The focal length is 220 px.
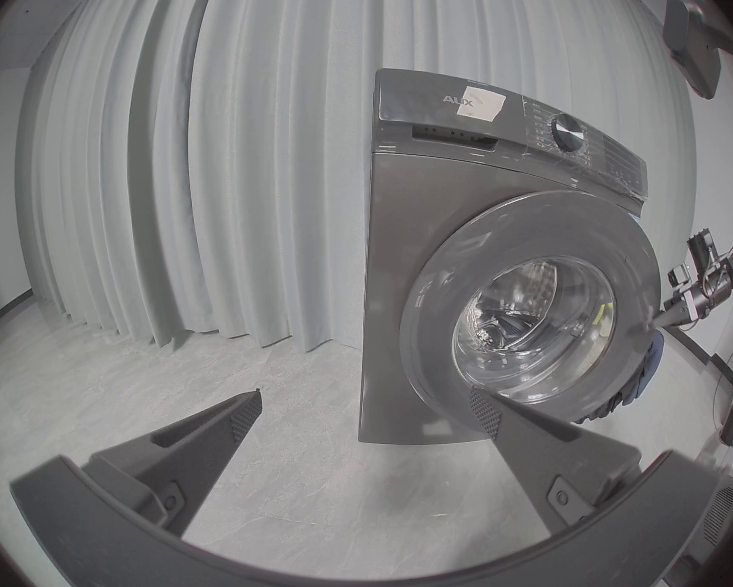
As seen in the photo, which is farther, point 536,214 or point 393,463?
point 393,463

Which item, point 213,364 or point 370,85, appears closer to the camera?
point 370,85

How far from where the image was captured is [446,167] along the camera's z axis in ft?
0.868

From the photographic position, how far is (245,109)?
0.539 m

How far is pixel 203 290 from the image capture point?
2.778 feet

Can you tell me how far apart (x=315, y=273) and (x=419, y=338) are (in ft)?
1.792

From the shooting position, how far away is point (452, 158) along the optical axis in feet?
0.850

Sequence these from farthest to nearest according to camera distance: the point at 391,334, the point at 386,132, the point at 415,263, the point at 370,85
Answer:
the point at 370,85 → the point at 391,334 → the point at 415,263 → the point at 386,132

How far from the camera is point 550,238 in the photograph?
0.288 meters

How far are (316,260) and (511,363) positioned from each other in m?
0.683

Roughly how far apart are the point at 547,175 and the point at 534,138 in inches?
2.41

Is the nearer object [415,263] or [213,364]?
[415,263]

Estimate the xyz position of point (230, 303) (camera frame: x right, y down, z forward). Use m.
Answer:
(-0.601, 0.051, 0.887)

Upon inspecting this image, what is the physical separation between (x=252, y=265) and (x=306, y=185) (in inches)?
14.20

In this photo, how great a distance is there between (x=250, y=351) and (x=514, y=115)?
3.682 feet

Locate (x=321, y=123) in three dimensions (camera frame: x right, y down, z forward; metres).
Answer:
(-0.147, -0.565, 0.613)

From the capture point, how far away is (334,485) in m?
0.479

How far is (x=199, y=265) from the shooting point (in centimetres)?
79.5

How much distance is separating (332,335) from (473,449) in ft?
2.252

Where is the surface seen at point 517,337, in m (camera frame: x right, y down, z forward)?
(0.379, 0.115, 0.494)

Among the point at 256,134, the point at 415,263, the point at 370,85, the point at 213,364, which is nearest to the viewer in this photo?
the point at 415,263

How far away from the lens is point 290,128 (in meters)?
0.563

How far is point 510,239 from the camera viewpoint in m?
0.288
